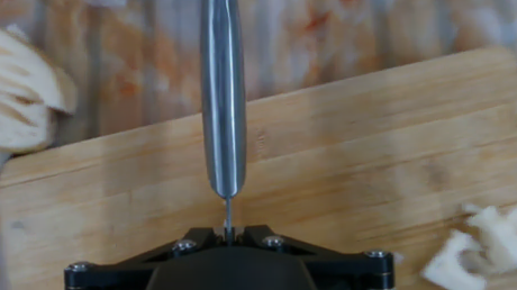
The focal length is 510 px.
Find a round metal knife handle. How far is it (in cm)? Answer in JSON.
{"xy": [223, 61], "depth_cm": 16.5}
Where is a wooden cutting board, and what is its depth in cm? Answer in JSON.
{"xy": [384, 145], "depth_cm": 30.5}
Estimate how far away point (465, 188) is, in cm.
29.4
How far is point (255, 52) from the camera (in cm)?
34.9
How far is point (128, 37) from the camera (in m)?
0.362
